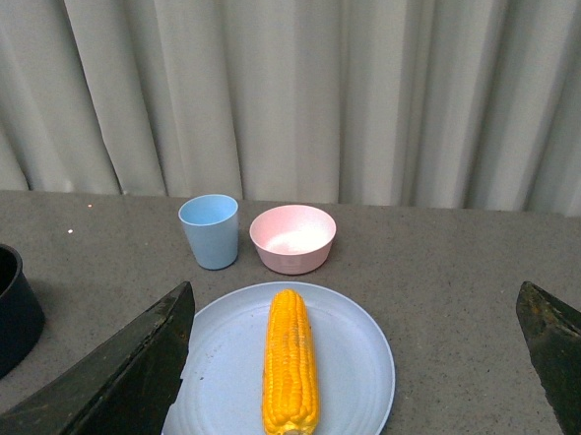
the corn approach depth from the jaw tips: 14.3 centimeters
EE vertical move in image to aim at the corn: down
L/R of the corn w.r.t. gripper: left
